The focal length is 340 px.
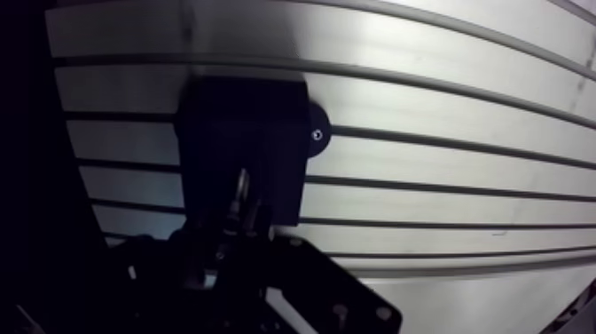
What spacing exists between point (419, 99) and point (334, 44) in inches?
3.13

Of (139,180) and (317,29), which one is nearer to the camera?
(317,29)

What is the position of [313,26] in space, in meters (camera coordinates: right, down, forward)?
(0.013, -0.100, 0.212)

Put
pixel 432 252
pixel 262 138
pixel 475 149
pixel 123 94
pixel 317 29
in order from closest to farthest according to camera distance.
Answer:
pixel 262 138
pixel 317 29
pixel 123 94
pixel 475 149
pixel 432 252

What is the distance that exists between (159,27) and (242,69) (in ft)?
0.22

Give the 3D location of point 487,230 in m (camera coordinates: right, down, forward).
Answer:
(0.222, 0.062, 0.343)

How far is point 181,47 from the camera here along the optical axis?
21.7 centimetres

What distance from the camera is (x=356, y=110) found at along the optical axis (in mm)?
251

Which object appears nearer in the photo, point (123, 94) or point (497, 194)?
point (123, 94)

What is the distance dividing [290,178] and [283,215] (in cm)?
3.0

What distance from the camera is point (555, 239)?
14.37 inches

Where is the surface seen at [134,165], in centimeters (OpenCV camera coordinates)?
(-14.5, -1.0, 28.4)

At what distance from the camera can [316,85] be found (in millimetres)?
239

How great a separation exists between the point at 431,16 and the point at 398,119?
85 mm

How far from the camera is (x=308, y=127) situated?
0.607 feet

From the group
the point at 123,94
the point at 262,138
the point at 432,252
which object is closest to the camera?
the point at 262,138

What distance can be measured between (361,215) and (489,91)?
16.4 cm

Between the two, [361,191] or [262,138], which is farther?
[361,191]

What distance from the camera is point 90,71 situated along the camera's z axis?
22.2 centimetres

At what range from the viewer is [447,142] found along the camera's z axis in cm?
27.5

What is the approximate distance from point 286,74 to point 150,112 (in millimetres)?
111

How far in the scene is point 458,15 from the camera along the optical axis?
20.3cm

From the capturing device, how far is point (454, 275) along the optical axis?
0.38 metres
